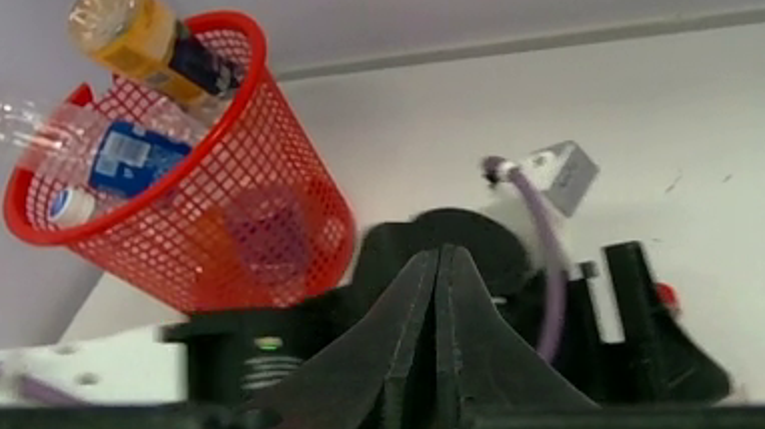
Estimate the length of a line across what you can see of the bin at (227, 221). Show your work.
Physical size ≈ 20.2 cm
Edge pixels: (68, 248), (303, 131)
Size in the image = √((303 - 68)² + (248 - 131)²) = 263 px
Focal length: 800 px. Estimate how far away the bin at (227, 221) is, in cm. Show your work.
Depth = focal length × physical size / size in the image = 800 × 20.2 / 263 = 61.4 cm
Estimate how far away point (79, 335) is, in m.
0.855
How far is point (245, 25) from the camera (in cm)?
64.5
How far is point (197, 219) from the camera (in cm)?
59.3
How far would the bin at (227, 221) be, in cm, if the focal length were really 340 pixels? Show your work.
Depth = focal length × physical size / size in the image = 340 × 20.2 / 263 = 26.1 cm
